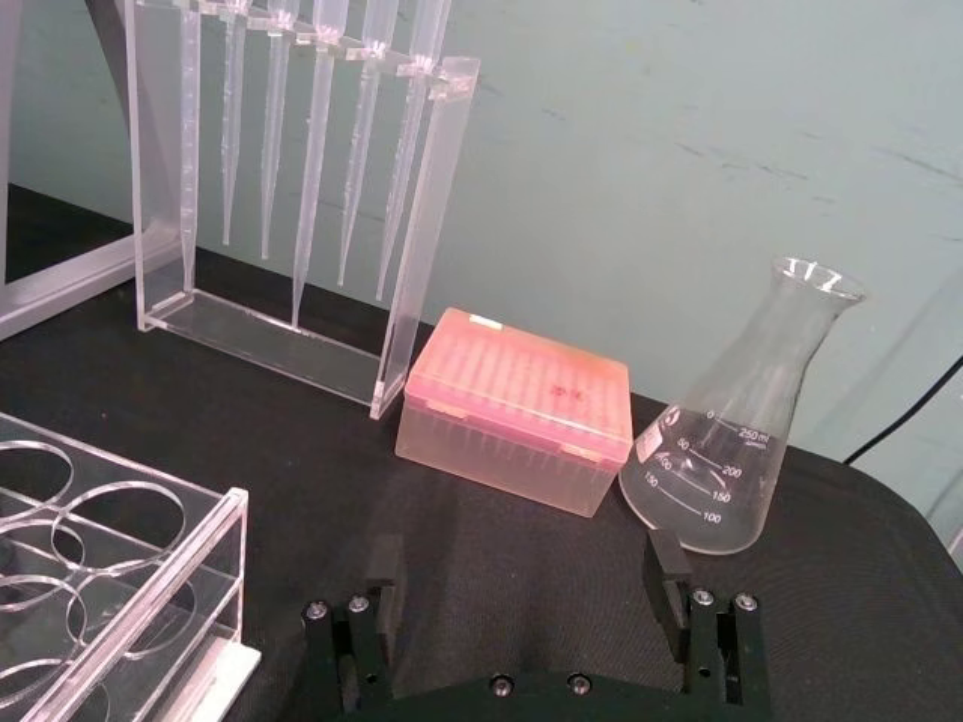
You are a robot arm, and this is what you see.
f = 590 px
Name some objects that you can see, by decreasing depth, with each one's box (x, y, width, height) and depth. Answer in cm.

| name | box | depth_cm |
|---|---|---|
| glass Erlenmeyer flask | [620, 257, 244, 298] | 29.3 |
| pink pipette tip box | [396, 308, 236, 209] | 28.7 |
| clear plastic pipette | [262, 0, 36, 259] | 28.1 |
| clear plastic pipette | [221, 0, 30, 245] | 27.9 |
| clear plastic pipette | [179, 9, 21, 283] | 27.6 |
| clear acrylic pipette stand | [125, 0, 353, 418] | 27.4 |
| clear plastic pipette | [376, 0, 74, 301] | 26.2 |

